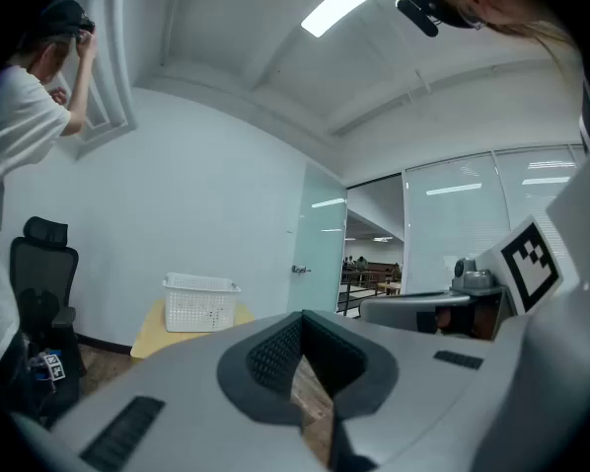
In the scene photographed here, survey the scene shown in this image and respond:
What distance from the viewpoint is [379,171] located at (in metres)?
1.864

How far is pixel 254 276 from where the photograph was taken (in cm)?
147.0

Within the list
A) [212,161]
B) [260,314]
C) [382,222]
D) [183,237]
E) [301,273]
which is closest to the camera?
[183,237]

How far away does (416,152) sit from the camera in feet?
4.699

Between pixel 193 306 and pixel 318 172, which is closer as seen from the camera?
pixel 193 306

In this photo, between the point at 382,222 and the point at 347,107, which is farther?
the point at 382,222

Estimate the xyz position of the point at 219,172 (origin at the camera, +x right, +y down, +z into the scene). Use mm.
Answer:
(-727, -612, 1294)

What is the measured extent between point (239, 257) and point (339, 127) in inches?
102.26

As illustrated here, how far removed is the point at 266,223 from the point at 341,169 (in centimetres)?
174.5

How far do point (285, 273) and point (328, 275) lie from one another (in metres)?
0.653

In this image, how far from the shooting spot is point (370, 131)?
204.4 centimetres

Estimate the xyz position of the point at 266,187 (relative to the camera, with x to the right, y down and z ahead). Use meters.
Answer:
(-0.309, -0.535, 1.579)

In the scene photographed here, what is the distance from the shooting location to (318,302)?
1.870 m

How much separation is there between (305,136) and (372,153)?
3.632ft

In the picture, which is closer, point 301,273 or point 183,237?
point 183,237

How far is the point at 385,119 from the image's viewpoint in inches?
71.82

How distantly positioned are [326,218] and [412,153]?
1.479m

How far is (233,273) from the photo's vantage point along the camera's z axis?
4.445 ft

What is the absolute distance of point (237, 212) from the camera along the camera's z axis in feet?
4.584

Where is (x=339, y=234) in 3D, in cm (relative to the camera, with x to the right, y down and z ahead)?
(66.8, -2.3, 215.8)

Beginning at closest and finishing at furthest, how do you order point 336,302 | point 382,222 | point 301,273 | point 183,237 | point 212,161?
point 183,237, point 212,161, point 301,273, point 336,302, point 382,222

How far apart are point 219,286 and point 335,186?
2.019m

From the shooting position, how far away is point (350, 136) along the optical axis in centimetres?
237.1
